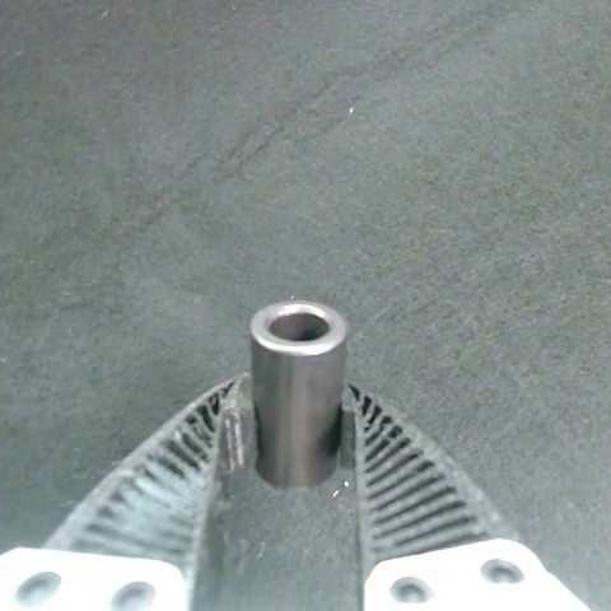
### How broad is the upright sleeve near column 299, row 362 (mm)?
18mm

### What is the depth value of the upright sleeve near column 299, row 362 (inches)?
4.2in

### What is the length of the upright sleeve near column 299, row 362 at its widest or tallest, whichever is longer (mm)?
40mm

